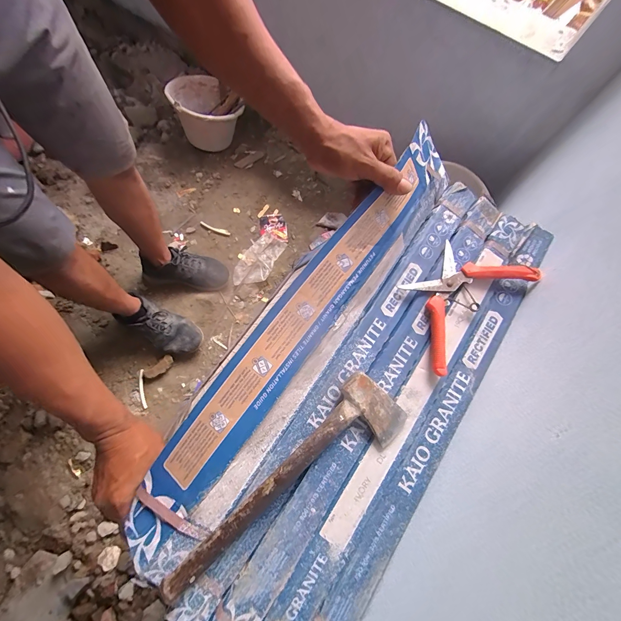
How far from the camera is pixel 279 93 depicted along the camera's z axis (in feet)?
1.061

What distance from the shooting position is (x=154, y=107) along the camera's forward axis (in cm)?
116.7

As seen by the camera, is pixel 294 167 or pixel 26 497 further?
pixel 294 167

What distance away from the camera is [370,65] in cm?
81.4

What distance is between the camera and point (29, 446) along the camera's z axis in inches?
31.97

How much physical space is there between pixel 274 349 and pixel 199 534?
197 mm

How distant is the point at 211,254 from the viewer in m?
0.997

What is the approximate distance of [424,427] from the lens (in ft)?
1.128

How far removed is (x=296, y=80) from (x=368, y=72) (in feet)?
2.220

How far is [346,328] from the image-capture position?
0.371 metres

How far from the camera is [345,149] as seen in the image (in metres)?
0.329

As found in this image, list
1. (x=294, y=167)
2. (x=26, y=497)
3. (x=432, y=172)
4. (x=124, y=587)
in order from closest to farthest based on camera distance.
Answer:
(x=432, y=172), (x=124, y=587), (x=26, y=497), (x=294, y=167)

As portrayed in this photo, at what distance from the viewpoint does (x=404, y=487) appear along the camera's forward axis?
327mm

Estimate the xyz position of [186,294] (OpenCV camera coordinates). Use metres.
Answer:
(-0.389, -0.051, 0.936)

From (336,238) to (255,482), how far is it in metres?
0.286

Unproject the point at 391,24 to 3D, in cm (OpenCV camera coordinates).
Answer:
(19.9, -70.5, 73.6)

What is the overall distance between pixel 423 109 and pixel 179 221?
0.820 metres

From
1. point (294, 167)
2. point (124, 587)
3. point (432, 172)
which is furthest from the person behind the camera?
point (294, 167)

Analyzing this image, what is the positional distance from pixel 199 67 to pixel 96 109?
0.898 metres

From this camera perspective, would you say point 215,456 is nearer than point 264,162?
Yes

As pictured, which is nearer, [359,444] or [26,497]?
[359,444]

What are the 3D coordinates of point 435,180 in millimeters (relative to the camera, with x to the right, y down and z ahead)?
(172, -180, 413)

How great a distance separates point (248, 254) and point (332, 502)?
0.825 meters
